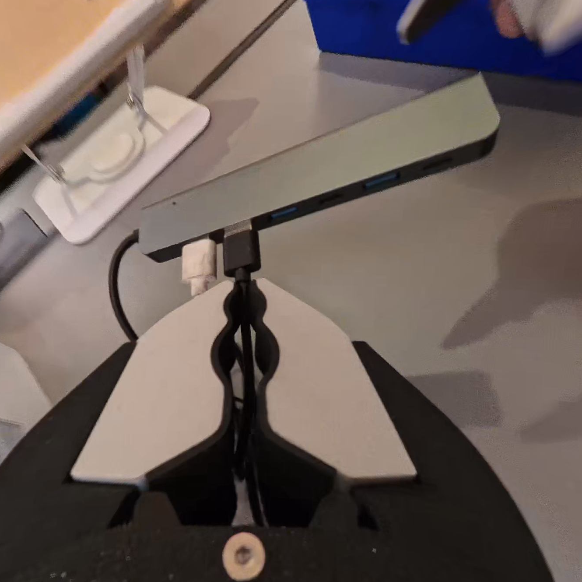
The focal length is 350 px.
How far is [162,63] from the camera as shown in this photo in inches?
20.59

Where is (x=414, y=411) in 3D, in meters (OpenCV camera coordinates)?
(0.025, 0.026, 0.078)

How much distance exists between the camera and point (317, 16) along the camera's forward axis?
381 mm

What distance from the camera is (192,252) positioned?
0.456ft

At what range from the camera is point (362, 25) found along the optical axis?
363 millimetres

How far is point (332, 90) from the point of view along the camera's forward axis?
380 mm

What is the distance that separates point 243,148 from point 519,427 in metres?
0.331

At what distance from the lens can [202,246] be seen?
0.454 ft

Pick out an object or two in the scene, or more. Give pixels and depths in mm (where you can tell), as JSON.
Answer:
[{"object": "black cable", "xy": [241, 255]}, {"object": "hub", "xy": [320, 173], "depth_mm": 129}]

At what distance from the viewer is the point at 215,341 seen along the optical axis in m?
0.092

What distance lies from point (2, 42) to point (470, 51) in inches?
14.79

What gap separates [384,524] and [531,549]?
21 millimetres

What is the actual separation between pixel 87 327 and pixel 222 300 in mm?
270

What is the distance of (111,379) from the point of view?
0.253 ft

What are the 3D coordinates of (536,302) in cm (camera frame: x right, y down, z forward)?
(14.2, 0.8, 22.8)
